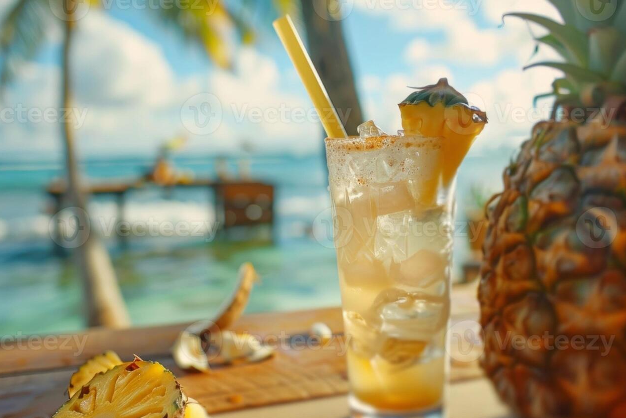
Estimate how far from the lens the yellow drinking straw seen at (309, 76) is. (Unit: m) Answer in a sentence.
The yellow drinking straw seen at (309, 76) sits 0.313 m from the camera.
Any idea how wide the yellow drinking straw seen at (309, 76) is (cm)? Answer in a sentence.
To grasp the yellow drinking straw seen at (309, 76), the gripper must open about 0.9 cm.
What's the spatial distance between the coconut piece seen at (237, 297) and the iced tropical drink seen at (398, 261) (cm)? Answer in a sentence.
The real-world distance between the coconut piece seen at (237, 297) and the iced tropical drink seen at (398, 261) is approximately 14.2 cm.
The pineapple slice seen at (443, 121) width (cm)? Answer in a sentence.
To fit around the pineapple slice seen at (443, 121), the fingers should spread 3.7 cm.
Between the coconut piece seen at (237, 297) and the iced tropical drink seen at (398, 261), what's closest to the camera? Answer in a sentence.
Looking at the coconut piece seen at (237, 297) and the iced tropical drink seen at (398, 261), the camera sits closer to the iced tropical drink.
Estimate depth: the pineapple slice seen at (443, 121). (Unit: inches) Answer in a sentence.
The camera sees the pineapple slice seen at (443, 121) at a depth of 10.5 in.
